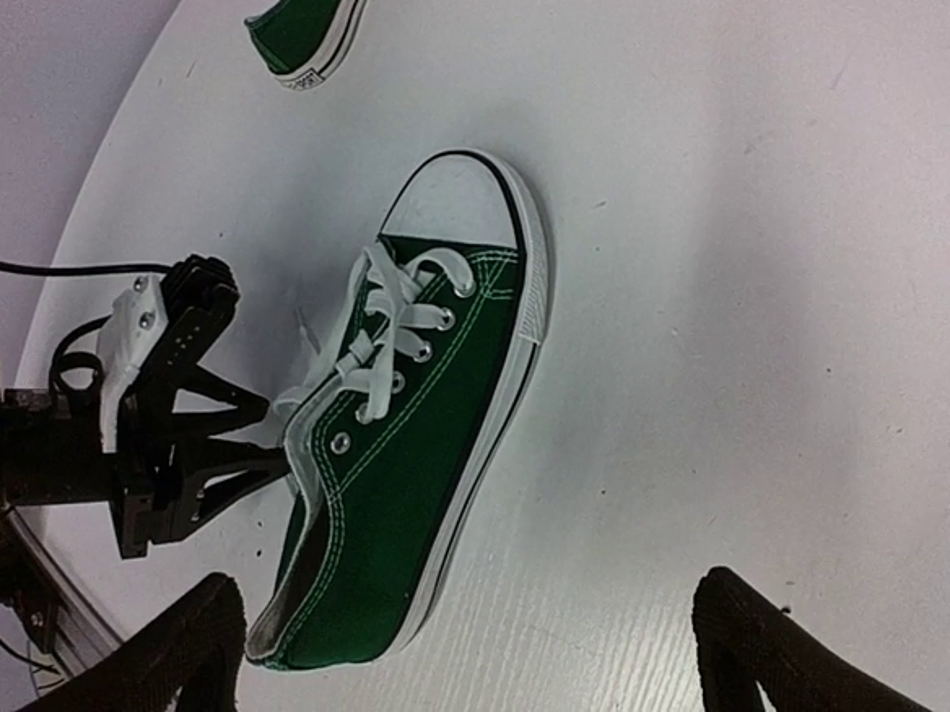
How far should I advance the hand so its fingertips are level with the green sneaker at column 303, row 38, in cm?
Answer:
35.5 cm.
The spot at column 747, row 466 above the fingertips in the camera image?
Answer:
Yes.
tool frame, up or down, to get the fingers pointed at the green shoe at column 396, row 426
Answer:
In the tool frame, the vertical direction toward the green shoe at column 396, row 426 is down.
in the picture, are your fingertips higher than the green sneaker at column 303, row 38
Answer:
No.
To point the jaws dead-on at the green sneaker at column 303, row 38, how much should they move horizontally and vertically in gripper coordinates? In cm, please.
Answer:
Shift 12.3 cm to the left and 11.3 cm up.
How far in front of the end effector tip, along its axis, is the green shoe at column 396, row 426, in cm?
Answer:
It's 13.0 cm.
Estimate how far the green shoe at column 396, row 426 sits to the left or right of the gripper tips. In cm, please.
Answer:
Just about 3.3 cm to the left.
